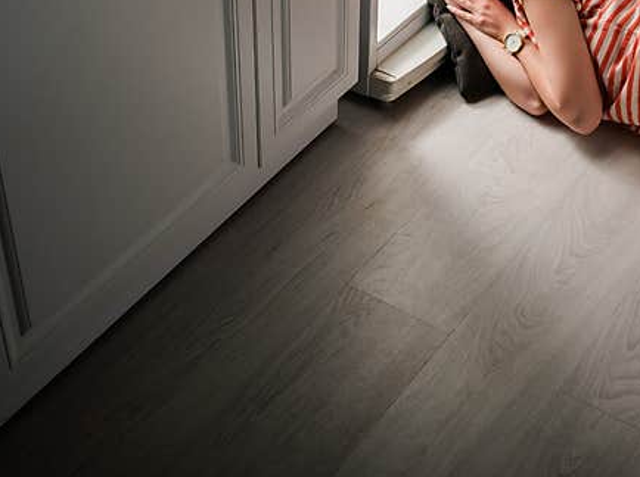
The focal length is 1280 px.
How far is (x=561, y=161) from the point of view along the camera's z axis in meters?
2.40

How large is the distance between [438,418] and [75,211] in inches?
24.3

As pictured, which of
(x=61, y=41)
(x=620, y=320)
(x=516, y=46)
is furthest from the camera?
(x=516, y=46)

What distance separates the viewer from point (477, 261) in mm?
2188

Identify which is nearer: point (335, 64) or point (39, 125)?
point (39, 125)

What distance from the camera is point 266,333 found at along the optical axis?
81.0 inches

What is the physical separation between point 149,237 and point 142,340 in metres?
0.17

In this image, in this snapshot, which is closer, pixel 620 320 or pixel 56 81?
pixel 56 81

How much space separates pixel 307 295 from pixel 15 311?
52cm

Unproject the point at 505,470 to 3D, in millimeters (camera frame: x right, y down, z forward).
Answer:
(267, 334, 1852)

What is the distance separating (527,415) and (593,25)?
83cm

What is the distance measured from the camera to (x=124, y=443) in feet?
6.21

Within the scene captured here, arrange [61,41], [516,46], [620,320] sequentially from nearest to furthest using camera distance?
[61,41] < [620,320] < [516,46]

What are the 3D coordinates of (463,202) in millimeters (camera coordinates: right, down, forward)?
(261, -65, 2306)

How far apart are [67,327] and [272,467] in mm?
365

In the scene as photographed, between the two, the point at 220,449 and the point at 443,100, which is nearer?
the point at 220,449

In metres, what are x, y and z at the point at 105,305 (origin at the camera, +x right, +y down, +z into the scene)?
(-0.33, 0.10, 1.98)

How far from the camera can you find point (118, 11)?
1.70 m

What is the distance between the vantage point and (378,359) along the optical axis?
201cm

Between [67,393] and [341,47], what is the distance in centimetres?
80

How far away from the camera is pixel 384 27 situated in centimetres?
253

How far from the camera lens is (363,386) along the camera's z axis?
6.48ft

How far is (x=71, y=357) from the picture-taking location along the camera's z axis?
1.97 metres
